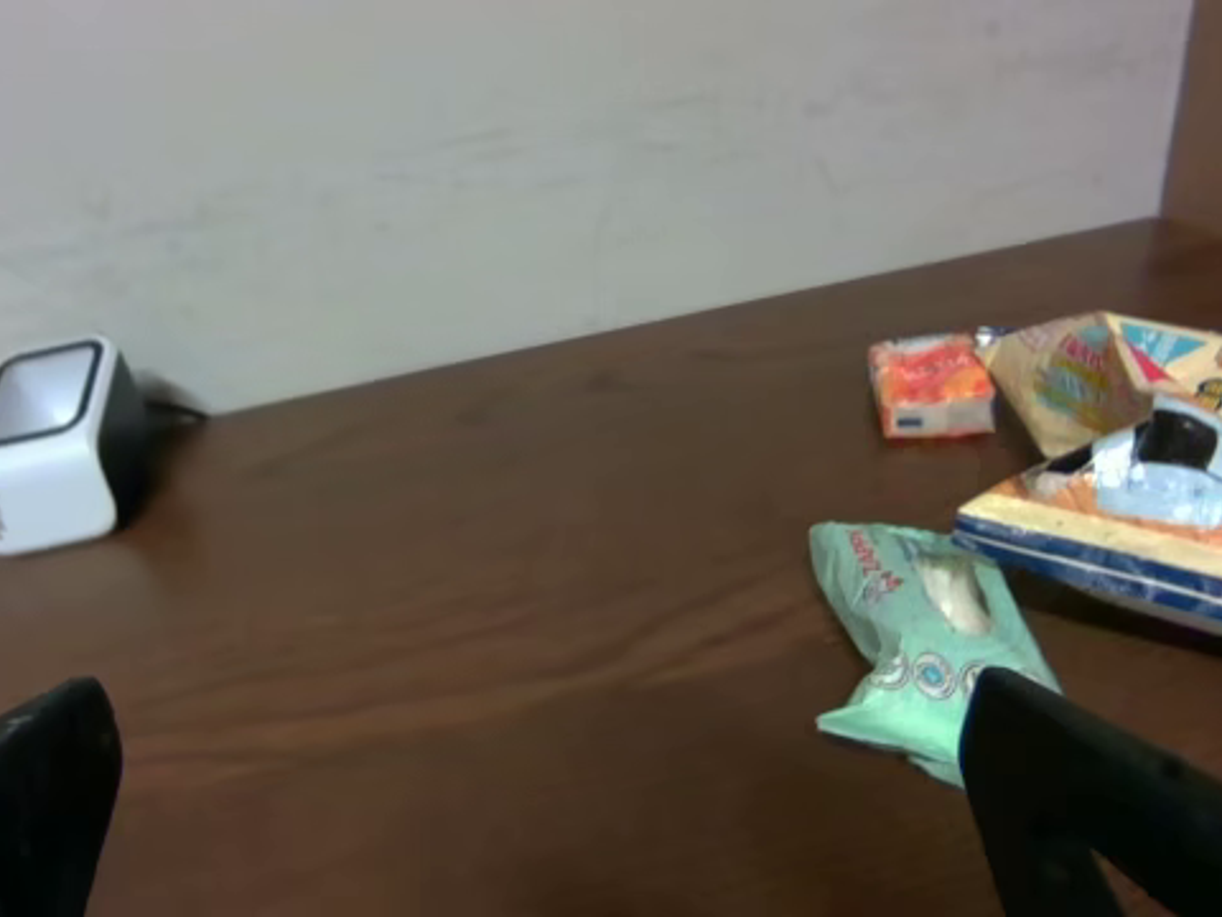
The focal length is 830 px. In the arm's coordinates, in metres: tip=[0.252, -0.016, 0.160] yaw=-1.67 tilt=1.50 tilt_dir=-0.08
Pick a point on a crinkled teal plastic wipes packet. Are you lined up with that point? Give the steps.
Crinkled teal plastic wipes packet: pixel (920, 597)
Spot straight below the gripper: below the image
Offset right in the image: about 0.111 m
Offset up in the image: about 0.159 m
Image right, in the arm's axes = (cos(yaw), sin(yaw)) = (cos(-1.67), sin(-1.67)) = (-0.099, -0.995)
Image up, in the arm's axes = (-sin(yaw), cos(yaw)) = (0.995, -0.099)
Move = offset right * image right + offset up * image up = 0.111 * (-0.099, -0.995) + 0.159 * (0.995, -0.099) = (0.147, -0.126) m
New position = tip + move = (0.252, -0.016) + (0.147, -0.126) = (0.399, -0.142) m
Distance to move = sqrt(0.147^2 + (-0.126)^2) = 0.194 m
Lined up (within 0.02 m)? 0.194 >= 0.02, so no
